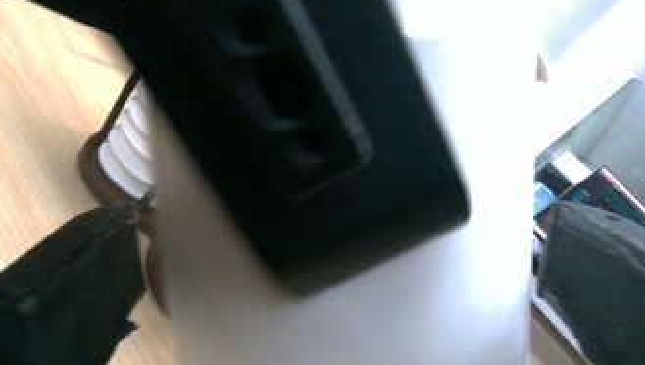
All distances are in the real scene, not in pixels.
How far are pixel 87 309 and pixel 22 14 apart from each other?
46.4cm

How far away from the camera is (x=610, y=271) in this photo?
2.85 inches

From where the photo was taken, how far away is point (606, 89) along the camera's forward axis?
4428 millimetres

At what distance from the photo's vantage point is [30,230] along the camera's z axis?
236mm

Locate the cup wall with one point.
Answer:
(361, 350)

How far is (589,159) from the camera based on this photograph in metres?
5.006

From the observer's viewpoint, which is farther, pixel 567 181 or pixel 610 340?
pixel 567 181

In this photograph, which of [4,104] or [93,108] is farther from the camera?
[93,108]

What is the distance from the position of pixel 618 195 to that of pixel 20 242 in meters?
1.951

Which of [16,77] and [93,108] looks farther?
[93,108]

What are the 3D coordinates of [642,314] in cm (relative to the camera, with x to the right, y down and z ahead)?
(5.0, 2.1, 6.8)

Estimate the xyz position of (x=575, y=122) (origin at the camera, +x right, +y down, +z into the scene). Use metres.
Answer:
(2.733, -0.646, 4.728)

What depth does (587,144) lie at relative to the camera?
491.0cm

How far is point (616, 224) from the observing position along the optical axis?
0.077 meters

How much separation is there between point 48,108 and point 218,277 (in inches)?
13.44

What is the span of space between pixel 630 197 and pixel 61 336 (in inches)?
79.50

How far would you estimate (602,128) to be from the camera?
476.8 centimetres

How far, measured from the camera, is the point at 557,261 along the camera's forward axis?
0.082 m
